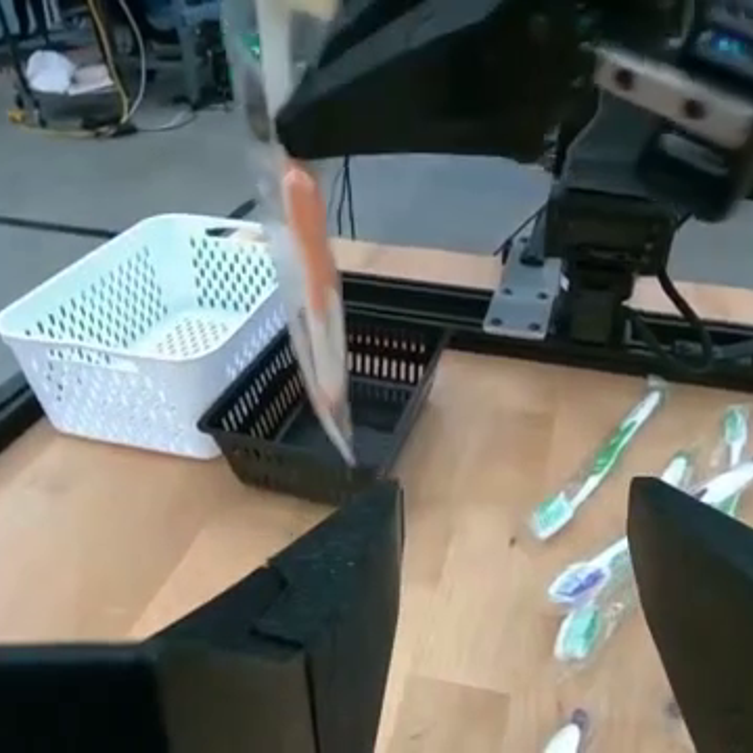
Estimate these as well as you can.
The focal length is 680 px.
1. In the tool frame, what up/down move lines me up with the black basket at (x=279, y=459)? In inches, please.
For the arm to point straight at the black basket at (x=279, y=459), its up/down shift in the gripper frame is 4 inches down.
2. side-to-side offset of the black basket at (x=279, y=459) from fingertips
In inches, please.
4 inches to the left or so.
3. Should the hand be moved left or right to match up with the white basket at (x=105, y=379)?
left
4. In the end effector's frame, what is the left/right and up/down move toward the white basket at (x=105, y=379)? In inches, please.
Move the gripper 8 inches to the left and 3 inches down.
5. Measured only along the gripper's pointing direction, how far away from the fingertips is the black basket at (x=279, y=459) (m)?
The black basket at (x=279, y=459) is 0.24 metres ahead.
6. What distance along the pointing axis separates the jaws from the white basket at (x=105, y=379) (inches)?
Roughly 11 inches ahead of the tips.
